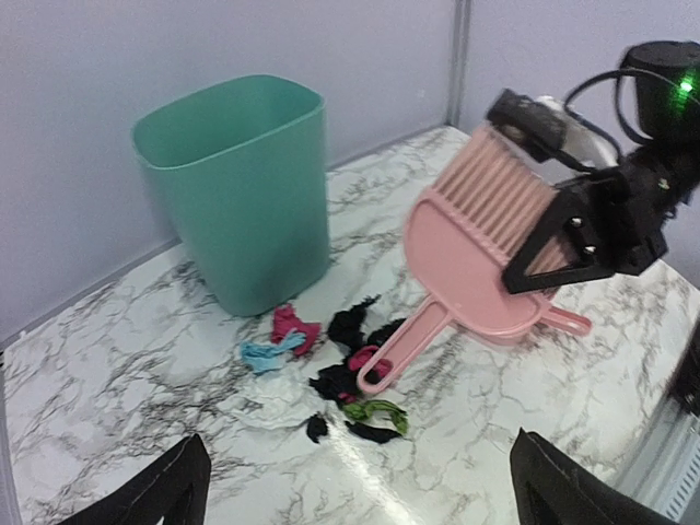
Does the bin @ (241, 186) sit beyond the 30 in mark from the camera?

no

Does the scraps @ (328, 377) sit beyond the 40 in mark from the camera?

no

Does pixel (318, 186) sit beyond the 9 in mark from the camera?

yes

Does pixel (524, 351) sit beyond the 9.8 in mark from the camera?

yes

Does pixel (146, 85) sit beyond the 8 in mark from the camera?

yes

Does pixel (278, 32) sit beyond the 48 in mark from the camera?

no

